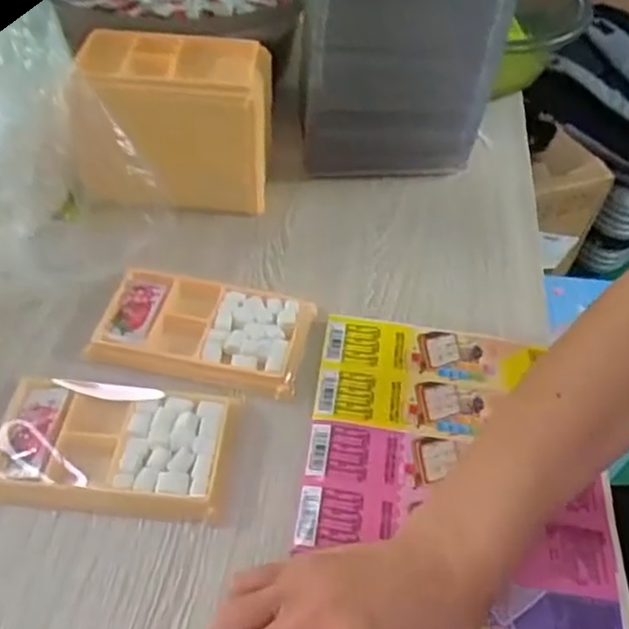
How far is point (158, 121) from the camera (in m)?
0.445
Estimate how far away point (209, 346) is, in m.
0.417
